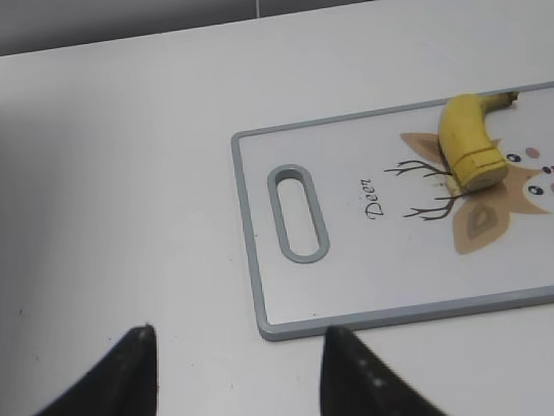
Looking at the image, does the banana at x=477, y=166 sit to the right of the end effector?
yes
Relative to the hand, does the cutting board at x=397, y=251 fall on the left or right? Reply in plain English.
To grasp the cutting board at x=397, y=251, the jaws have to slide right.
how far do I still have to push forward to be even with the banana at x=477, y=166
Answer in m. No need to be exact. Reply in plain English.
Depth-wise, along the approach, the banana at x=477, y=166 lies in front of the fingers by 0.29 meters.
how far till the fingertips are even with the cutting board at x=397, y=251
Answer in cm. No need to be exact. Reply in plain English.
The cutting board at x=397, y=251 lies ahead of the gripper tips, along the gripper axis, by 26 centimeters.
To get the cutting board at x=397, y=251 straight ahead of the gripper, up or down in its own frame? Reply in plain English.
For pointing at the cutting board at x=397, y=251, the required vertical shift in gripper coordinates is down.
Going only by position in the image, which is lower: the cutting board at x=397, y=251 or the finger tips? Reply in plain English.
In the image, the finger tips appear lower than the cutting board at x=397, y=251.
